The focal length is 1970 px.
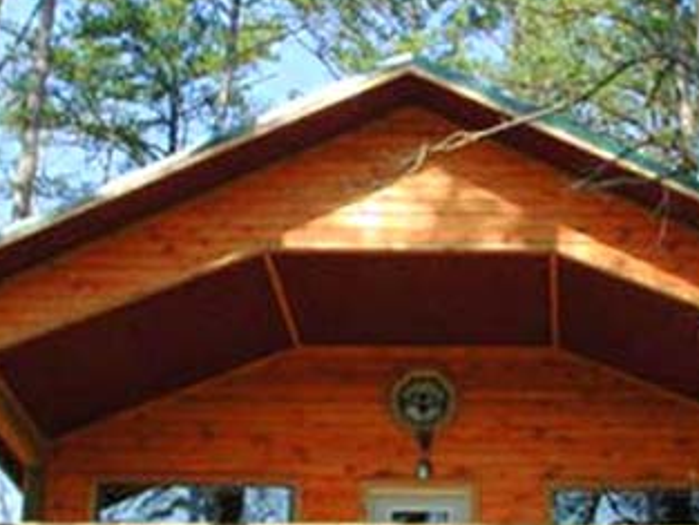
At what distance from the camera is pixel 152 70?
79.1 feet

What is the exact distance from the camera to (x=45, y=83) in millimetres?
23468

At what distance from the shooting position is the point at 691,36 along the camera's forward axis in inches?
860

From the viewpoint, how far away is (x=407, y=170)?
13452 millimetres

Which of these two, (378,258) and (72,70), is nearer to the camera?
(378,258)

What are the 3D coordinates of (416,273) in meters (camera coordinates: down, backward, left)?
(0.08, -14.05, -0.48)

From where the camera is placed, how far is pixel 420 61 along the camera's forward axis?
534 inches

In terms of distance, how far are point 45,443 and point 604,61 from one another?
406 inches

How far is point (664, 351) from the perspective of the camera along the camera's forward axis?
1430cm

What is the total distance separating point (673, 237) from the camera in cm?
1339

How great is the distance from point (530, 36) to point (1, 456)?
10.5 metres

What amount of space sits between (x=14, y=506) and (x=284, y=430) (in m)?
15.8

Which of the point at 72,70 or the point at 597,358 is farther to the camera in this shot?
the point at 72,70

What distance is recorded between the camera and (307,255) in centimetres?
1380

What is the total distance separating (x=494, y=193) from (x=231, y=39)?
11.1 metres

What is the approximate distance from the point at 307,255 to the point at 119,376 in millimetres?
1794

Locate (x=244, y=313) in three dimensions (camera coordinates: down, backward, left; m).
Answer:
(0.38, -14.52, 0.77)

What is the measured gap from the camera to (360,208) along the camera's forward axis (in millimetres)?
13554

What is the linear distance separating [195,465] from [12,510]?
50.1ft

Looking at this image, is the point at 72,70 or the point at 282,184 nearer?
the point at 282,184

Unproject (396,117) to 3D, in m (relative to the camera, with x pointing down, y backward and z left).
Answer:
(-1.03, -13.95, -0.33)
